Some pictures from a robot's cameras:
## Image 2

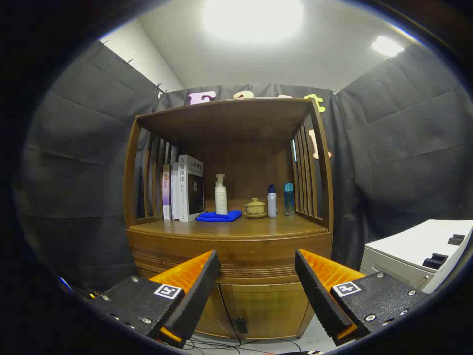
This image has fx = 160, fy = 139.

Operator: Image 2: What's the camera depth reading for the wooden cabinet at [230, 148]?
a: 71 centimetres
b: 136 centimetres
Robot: a
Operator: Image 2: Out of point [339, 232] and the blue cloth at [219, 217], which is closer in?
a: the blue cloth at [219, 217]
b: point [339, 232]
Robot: a
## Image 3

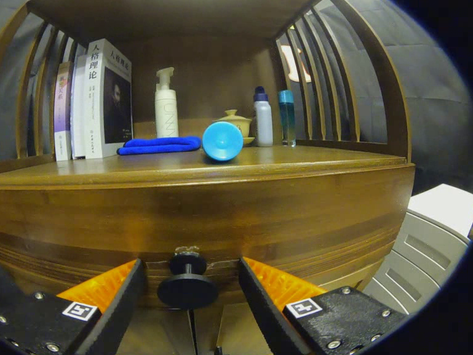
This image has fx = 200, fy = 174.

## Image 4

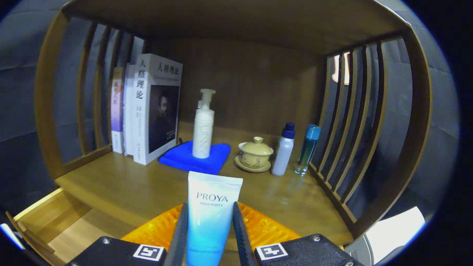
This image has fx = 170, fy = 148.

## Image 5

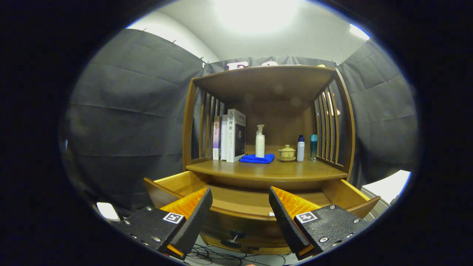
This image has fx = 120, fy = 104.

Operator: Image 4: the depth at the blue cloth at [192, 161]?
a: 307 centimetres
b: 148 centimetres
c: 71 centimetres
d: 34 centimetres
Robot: d
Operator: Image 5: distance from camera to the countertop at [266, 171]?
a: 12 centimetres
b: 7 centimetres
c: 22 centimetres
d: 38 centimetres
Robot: d
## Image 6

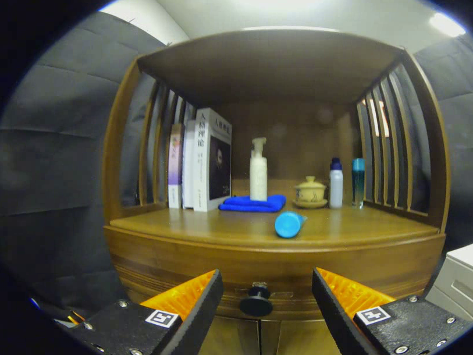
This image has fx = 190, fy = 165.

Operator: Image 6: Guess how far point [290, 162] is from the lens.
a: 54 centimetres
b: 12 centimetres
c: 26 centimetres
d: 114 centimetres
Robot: a
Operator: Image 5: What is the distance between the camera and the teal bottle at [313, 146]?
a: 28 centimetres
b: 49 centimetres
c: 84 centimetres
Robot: b
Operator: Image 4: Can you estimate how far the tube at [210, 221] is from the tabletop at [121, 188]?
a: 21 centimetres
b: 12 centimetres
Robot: a
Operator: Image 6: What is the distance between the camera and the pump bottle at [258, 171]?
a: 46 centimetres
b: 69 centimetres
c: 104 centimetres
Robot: a
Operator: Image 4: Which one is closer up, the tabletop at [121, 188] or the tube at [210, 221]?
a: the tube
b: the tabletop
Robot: a
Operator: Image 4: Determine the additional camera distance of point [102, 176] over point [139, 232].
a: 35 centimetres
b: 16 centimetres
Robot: b
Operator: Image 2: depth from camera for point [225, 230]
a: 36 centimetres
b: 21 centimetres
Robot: a
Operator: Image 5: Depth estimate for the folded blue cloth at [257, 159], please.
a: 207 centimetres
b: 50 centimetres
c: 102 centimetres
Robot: b
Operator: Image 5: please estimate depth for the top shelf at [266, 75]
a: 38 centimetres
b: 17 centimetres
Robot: a
